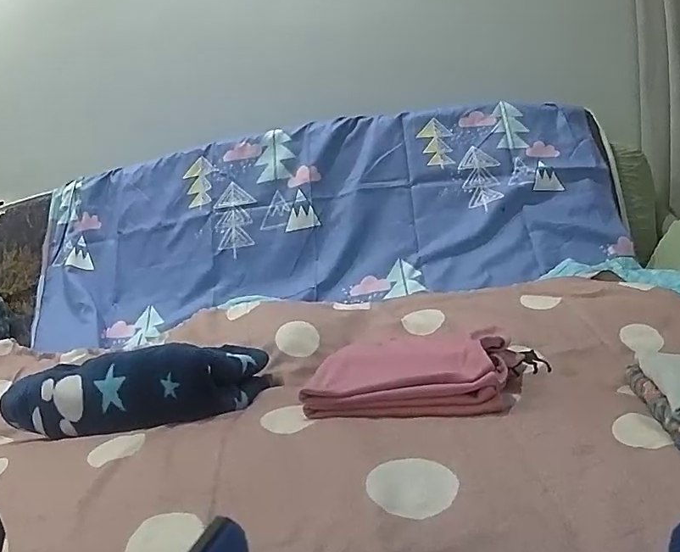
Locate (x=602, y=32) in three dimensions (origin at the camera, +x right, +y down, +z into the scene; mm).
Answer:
(763, -813, 1371)

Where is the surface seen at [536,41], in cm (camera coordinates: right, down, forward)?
(53.9, -72.8, 137.7)

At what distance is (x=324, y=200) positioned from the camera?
1230mm

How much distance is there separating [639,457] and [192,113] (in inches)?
54.35

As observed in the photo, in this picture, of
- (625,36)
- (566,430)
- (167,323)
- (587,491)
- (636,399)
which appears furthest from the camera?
(625,36)

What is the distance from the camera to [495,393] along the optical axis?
0.461 metres

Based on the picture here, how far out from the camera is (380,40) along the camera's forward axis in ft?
4.499

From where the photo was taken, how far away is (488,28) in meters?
1.370

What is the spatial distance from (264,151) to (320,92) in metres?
0.262

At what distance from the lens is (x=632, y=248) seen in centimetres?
109.7

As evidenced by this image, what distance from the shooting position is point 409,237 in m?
1.203

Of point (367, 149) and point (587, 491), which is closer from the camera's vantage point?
point (587, 491)

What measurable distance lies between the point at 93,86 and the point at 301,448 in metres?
1.395

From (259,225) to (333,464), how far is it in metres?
0.885

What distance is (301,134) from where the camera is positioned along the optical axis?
1.270m

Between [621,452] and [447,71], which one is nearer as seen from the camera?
[621,452]

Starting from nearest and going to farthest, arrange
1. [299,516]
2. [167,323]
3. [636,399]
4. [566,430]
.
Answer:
[299,516]
[566,430]
[636,399]
[167,323]

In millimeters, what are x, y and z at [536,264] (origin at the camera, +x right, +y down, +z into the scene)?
(436, -32, 1110)

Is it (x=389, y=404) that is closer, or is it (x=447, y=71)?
(x=389, y=404)

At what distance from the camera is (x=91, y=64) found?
1.367 metres

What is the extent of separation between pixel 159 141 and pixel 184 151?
0.517ft

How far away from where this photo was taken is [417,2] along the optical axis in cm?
135.6

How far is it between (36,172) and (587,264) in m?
1.545
